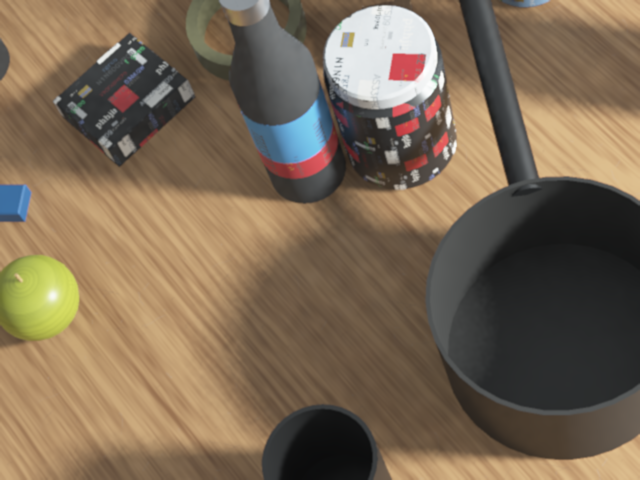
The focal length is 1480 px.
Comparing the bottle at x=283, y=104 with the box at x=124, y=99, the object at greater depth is the box.
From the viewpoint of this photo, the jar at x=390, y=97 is 1006mm away.
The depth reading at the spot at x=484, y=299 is 1061mm.
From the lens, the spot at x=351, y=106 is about 1026mm away.
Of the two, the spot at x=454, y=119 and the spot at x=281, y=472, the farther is the spot at x=454, y=119.
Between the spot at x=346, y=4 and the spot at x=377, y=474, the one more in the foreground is the spot at x=377, y=474.
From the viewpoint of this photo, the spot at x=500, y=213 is 1017mm away.
